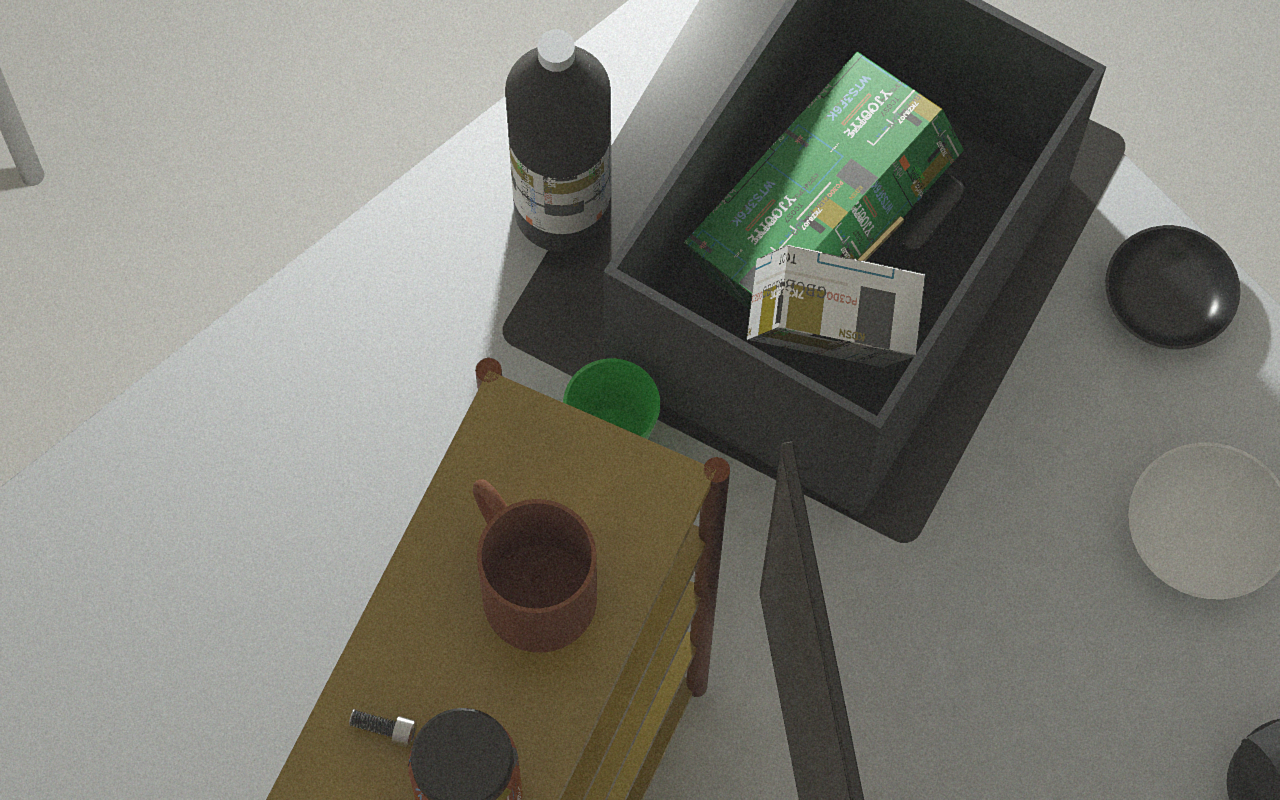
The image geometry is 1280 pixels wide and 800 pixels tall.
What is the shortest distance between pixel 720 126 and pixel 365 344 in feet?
1.26

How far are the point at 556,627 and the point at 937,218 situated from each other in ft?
2.56

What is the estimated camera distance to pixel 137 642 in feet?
8.35

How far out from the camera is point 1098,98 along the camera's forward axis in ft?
11.84

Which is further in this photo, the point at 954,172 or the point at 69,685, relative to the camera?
the point at 954,172

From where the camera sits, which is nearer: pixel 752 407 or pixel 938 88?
pixel 752 407

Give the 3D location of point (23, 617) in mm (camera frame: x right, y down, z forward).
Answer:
(-527, 186, 2552)

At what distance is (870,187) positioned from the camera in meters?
2.49

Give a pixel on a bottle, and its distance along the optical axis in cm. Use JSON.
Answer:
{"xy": [560, 143], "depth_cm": 246.9}

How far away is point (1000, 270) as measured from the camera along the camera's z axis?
8.465 feet

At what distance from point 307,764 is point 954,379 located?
2.902 ft

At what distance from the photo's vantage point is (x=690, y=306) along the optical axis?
2655mm

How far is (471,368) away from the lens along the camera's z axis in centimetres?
263.7

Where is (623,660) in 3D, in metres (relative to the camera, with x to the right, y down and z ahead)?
(-0.011, 0.172, 1.975)

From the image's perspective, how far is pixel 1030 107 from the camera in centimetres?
261.7

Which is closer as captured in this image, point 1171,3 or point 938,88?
point 938,88

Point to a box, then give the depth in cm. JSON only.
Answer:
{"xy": [829, 177], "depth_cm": 250.4}

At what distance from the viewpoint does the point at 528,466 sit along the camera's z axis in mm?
2023

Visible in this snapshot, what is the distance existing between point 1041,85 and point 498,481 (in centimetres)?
78.0
